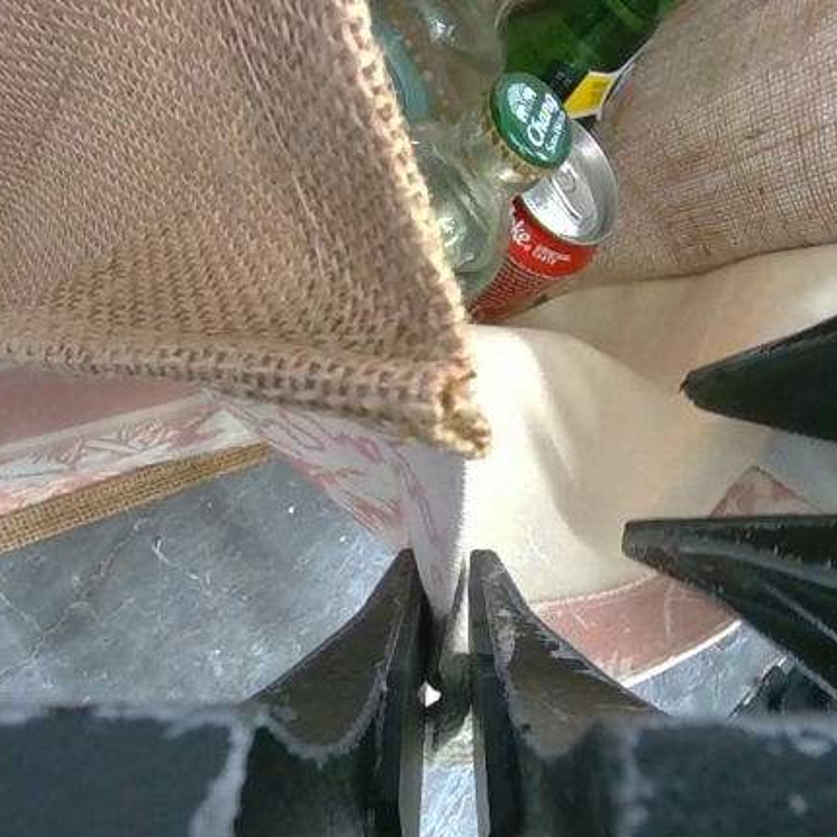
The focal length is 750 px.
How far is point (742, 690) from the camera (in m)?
0.46
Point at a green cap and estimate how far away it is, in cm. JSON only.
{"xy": [527, 111], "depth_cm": 19.0}
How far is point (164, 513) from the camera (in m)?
0.28
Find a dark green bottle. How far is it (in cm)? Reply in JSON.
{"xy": [577, 43], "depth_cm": 28.3}
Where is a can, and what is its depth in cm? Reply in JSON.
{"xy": [566, 214], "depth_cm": 27.4}
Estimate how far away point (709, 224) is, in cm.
31.6
